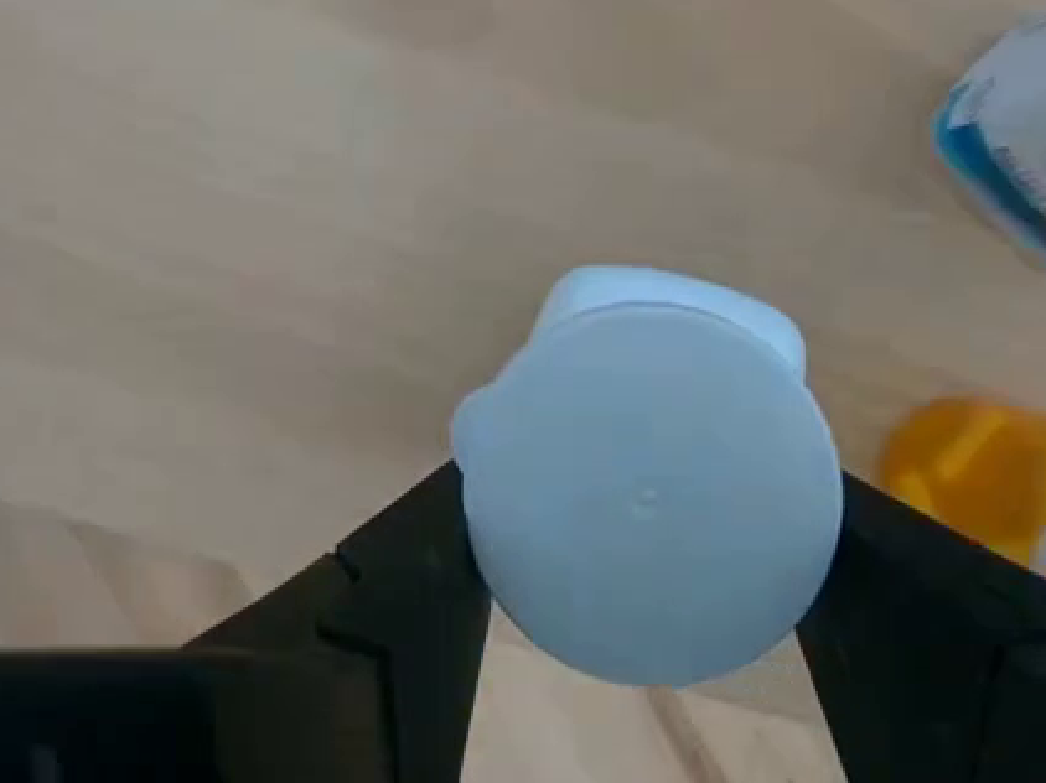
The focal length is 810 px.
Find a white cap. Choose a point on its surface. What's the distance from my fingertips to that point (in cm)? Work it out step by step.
Where the fingertips would meet: pixel (644, 477), depth ≈ 10.9 cm
White cap: pixel (640, 444), depth ≈ 8.5 cm
Ahead = object depth − fingertip depth = 8.5 − 10.9 = -2.4 cm
Right of the fingertips ≈ -0.3 cm
Down from the fingertips ≈ -0.8 cm
Total distance = √(ahead² + right² + down²) = √((-2.4)² + (-0.3)² + (-0.8)²) = 2.5 cm
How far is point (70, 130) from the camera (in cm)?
16.1
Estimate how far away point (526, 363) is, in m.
0.09
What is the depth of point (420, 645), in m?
0.07
